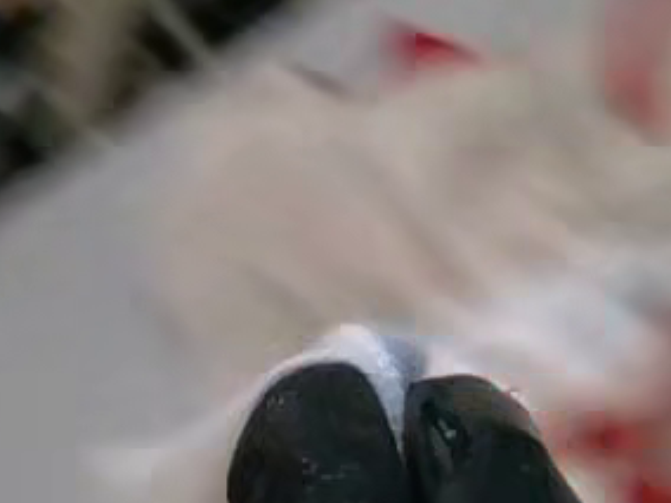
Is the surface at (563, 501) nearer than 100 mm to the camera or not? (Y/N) Y
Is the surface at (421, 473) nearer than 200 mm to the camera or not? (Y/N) Y
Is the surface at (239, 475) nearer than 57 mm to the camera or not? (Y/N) N
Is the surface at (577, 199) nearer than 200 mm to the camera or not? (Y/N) N
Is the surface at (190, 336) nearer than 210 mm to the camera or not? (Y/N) N
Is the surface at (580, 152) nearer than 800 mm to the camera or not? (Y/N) Y
